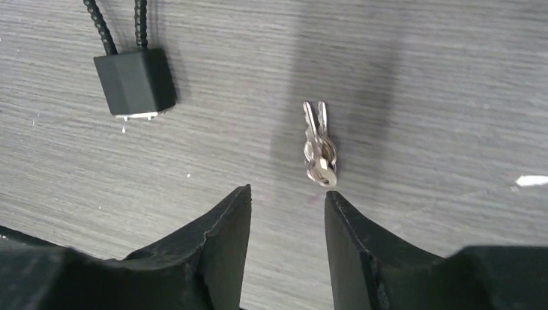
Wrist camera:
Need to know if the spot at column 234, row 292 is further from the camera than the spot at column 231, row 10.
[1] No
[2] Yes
[1] No
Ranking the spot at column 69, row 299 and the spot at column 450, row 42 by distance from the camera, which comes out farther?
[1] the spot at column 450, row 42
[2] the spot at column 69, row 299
[1] the spot at column 450, row 42
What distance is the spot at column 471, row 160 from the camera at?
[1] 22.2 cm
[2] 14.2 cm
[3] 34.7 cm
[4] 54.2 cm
[2] 14.2 cm
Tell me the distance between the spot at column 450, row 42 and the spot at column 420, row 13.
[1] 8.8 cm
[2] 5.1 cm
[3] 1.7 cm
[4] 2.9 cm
[3] 1.7 cm
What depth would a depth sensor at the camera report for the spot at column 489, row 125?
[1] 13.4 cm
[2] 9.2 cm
[1] 13.4 cm
